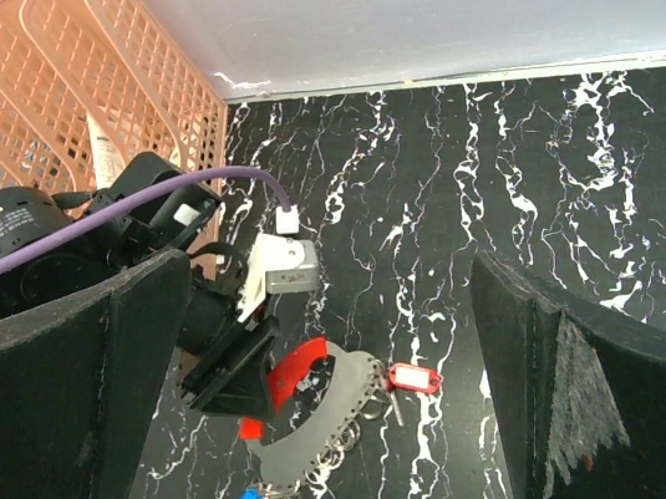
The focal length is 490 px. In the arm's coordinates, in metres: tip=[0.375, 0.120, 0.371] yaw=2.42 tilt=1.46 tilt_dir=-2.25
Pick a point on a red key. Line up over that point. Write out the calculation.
Red key: pixel (411, 377)
Spot straight below the gripper: (480, 426)
Gap right in the image ≈ -0.057 m
Gap up in the image ≈ 0.045 m
Image right, in the arm's axes = (cos(yaw), sin(yaw)) = (cos(2.42), sin(2.42)) = (-0.751, 0.661)
Image up, in the arm's axes = (-sin(yaw), cos(yaw)) = (-0.661, -0.751)
Move = gap right · image right + gap up · image up = -0.057 · (-0.751, 0.661) + 0.045 · (-0.661, -0.751) = (0.013, -0.071) m
Target = tip + move = (0.375, 0.120) + (0.013, -0.071) = (0.388, 0.049) m
Distance to move = √(0.013² + (-0.071)²) = 0.072 m
Lined up to begin with (within 0.02 m)? 0.072 ≥ 0.02, so no
